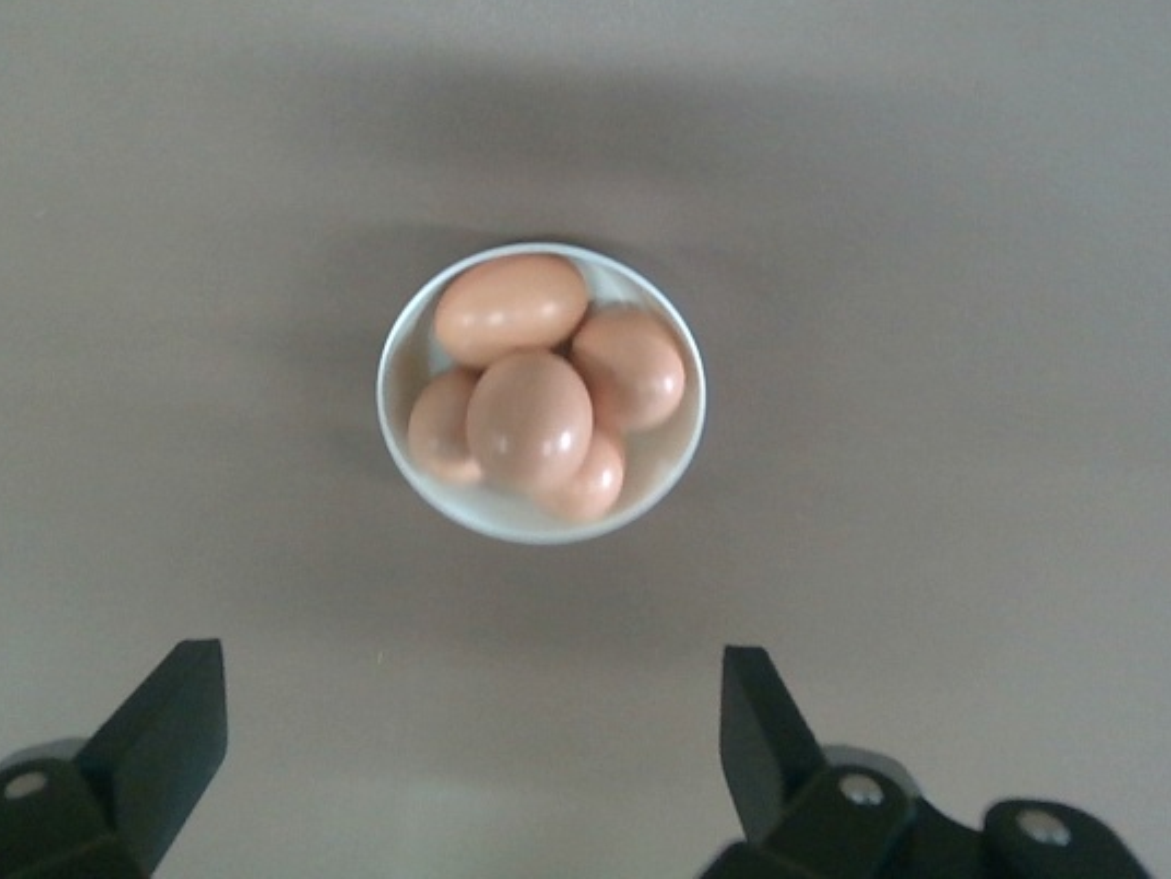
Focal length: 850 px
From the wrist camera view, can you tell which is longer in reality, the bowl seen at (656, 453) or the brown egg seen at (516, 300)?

the bowl

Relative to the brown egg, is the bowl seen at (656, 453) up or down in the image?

down

